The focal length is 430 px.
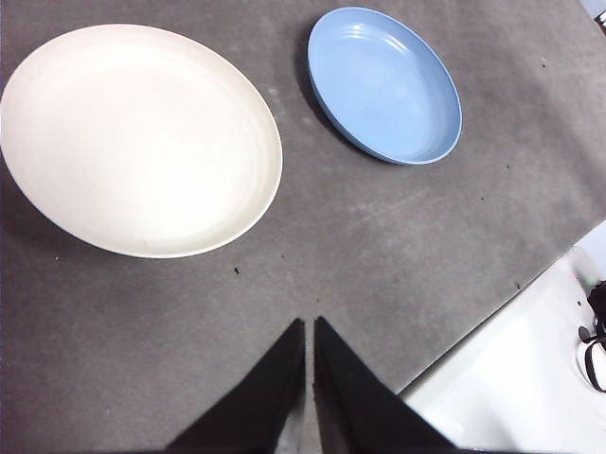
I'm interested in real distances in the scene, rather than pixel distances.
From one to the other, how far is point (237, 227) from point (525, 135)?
1.528ft

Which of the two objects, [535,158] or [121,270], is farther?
[535,158]

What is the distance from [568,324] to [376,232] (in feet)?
0.870

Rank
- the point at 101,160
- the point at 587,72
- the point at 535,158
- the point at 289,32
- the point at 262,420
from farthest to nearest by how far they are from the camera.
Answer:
the point at 587,72 > the point at 535,158 > the point at 289,32 > the point at 101,160 > the point at 262,420

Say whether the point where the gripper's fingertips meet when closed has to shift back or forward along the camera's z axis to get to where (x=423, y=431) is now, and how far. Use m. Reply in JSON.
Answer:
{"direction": "back", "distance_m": 0.053}

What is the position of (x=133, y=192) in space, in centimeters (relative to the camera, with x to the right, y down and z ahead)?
(-13.2, -2.6, 32.5)

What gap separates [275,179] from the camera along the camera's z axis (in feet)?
1.210

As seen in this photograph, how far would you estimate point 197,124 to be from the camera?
1.220 feet

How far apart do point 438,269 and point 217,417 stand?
39.7cm

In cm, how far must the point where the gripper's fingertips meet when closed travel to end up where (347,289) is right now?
26.5

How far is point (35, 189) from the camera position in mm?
283

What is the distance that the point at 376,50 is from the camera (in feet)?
1.697

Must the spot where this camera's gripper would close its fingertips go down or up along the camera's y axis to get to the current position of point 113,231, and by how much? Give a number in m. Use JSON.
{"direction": "up", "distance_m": 0.027}

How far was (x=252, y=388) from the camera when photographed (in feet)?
0.276

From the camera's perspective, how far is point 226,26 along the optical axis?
1.419 feet

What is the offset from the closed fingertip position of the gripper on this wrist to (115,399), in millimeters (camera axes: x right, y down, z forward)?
(-125, 81, 154)

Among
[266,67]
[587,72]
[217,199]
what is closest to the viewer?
[217,199]

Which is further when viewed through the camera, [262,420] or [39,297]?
[39,297]

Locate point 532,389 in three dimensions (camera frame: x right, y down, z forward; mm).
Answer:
(225, 164, 437)

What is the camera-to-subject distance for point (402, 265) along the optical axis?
423 mm

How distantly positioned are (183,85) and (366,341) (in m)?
0.276

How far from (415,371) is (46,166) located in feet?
1.100

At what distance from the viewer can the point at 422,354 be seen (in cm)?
39.6

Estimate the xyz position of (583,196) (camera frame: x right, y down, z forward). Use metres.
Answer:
(0.389, -0.045, 0.614)

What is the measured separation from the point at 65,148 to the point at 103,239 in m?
0.079

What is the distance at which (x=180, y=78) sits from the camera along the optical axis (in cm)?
37.8
